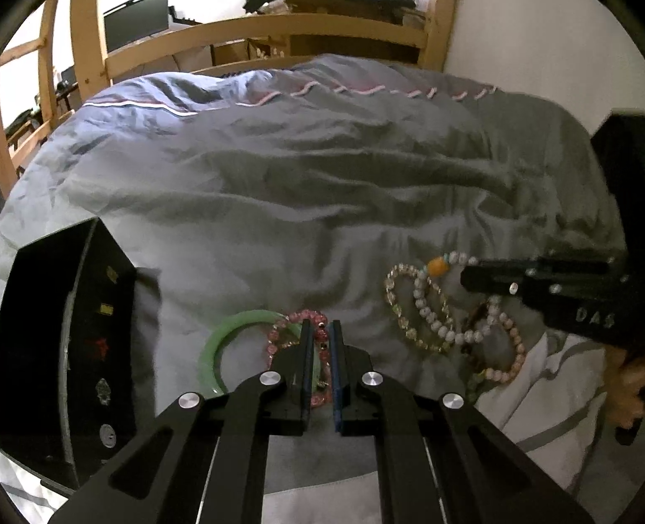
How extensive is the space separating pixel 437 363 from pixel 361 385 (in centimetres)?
11.0

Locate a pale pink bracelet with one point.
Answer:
(514, 349)

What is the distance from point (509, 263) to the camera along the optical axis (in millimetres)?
134

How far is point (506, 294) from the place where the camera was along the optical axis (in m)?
0.123

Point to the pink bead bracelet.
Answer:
[295,324]

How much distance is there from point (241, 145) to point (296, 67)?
39.0 centimetres

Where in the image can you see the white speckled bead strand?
[433, 320]

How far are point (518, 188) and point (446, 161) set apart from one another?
124mm

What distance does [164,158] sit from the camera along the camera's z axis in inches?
10.35

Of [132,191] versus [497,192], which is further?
[497,192]

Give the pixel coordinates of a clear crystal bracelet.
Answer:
(398, 307)

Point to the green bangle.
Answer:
(224, 346)

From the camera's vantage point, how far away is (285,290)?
18.1cm

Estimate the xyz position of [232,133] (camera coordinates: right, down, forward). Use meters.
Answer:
(-0.115, -0.165, 0.289)

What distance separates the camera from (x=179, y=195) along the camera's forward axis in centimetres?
19.5

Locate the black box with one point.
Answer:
(69, 358)

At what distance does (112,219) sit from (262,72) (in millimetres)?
432

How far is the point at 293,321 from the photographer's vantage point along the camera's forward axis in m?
0.162

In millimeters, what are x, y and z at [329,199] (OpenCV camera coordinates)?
(7, -56, 229)

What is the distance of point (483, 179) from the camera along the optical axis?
249 millimetres

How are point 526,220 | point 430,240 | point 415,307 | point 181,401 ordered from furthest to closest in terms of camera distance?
point 526,220
point 430,240
point 415,307
point 181,401

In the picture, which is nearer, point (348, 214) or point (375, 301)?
point (375, 301)

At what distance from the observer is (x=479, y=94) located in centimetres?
44.3
